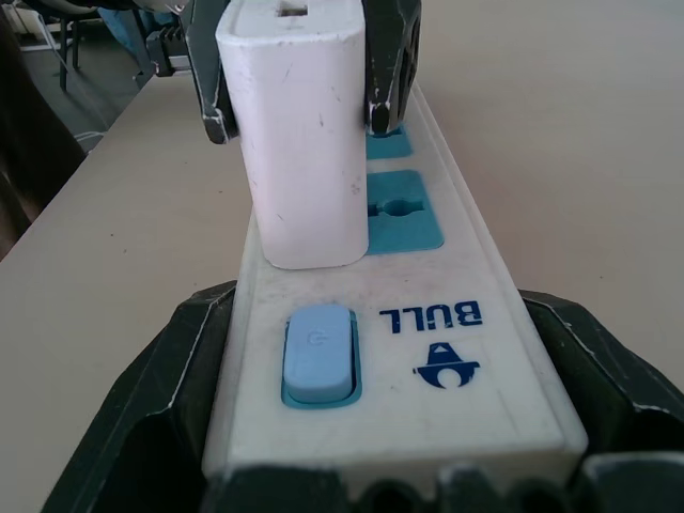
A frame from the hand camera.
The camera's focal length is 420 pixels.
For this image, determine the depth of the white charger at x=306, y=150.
7 centimetres

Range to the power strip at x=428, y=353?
7 centimetres

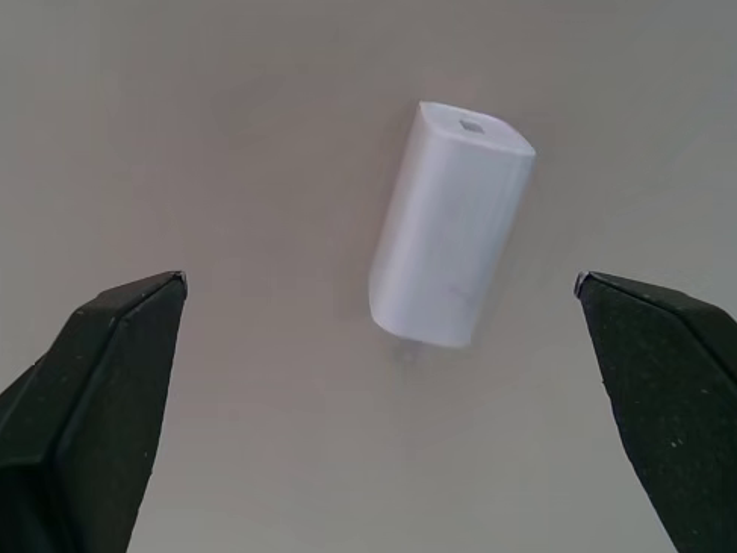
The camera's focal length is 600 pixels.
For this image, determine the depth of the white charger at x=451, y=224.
14 centimetres

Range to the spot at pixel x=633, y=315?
9 centimetres

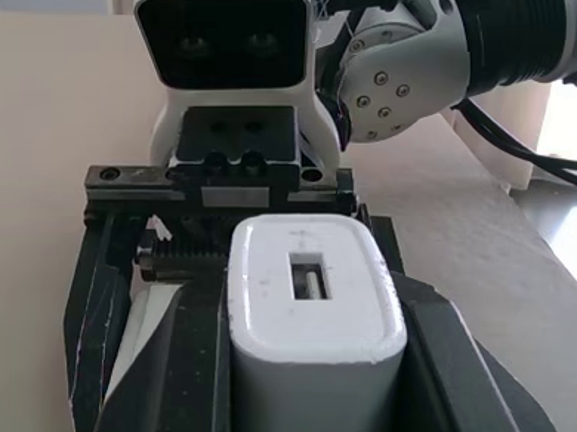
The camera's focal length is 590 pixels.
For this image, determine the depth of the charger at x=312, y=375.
7 centimetres

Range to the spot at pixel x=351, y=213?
17 centimetres

